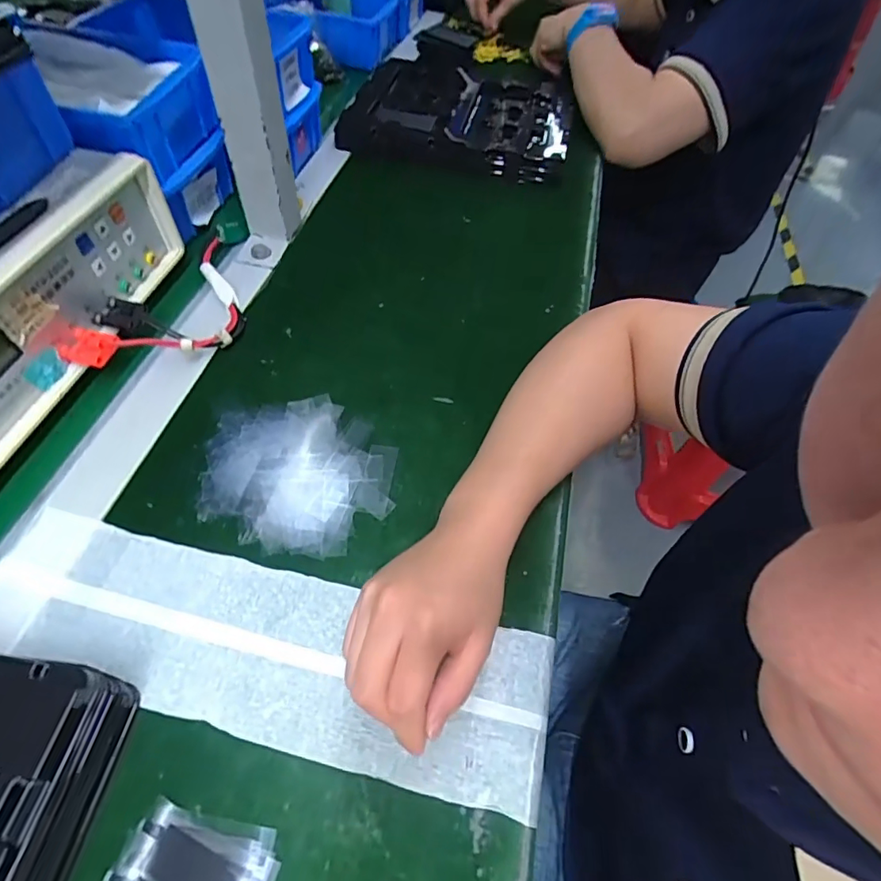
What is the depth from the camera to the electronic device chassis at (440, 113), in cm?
65.8
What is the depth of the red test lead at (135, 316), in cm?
42.1
